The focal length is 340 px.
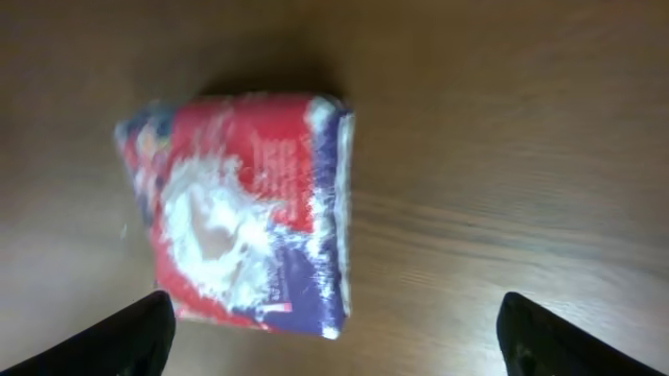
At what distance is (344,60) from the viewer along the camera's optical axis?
0.650 ft

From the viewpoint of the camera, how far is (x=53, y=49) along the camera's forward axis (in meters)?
0.25

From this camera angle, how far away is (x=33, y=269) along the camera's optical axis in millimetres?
321

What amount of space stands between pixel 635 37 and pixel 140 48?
285 mm

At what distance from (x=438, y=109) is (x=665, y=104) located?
0.355 feet

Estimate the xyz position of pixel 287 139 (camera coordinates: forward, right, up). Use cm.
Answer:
(14.9, -1.9, 2.1)

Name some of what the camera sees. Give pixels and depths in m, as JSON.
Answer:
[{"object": "pack", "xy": [241, 210], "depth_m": 0.164}]

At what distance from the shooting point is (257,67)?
0.21 metres

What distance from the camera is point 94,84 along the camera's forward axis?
24.6 centimetres

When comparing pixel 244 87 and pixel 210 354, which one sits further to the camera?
pixel 210 354

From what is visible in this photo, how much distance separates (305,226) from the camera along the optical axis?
6.27 inches

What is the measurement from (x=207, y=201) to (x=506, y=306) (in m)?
0.14

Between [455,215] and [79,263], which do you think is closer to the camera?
[455,215]

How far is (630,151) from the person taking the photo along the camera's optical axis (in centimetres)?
17.7

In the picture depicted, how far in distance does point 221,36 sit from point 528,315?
0.22 metres

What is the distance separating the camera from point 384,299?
9.29 inches

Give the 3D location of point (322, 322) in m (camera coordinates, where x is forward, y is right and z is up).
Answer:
(0.175, -0.005, -0.070)

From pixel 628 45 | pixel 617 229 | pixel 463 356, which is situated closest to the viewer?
pixel 628 45
